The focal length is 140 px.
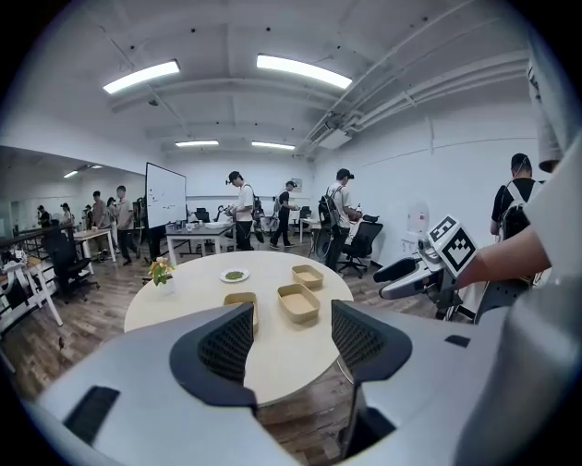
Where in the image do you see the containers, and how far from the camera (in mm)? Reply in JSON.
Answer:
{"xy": [299, 301], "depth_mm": 511}

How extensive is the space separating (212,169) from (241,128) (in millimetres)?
1715

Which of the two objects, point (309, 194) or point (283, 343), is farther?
point (309, 194)

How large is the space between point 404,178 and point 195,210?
567.8cm

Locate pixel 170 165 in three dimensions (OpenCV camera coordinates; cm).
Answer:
(-422.9, -237.9, 373.0)

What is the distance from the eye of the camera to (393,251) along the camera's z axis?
2.15 meters

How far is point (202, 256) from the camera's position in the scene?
2.77 meters

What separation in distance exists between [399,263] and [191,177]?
18.324 feet

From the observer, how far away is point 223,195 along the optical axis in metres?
4.42

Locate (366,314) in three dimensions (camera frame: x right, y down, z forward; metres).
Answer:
(0.041, 0.045, 0.065)

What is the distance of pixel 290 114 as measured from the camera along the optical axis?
2.88 metres

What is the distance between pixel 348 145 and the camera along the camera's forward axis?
3.21m

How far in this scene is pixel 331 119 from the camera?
105.20 inches

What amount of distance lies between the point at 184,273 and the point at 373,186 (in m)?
3.24

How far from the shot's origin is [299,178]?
198.57 inches

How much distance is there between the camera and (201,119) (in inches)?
108.39

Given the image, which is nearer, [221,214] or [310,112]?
[310,112]

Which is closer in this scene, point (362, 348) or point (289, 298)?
point (362, 348)
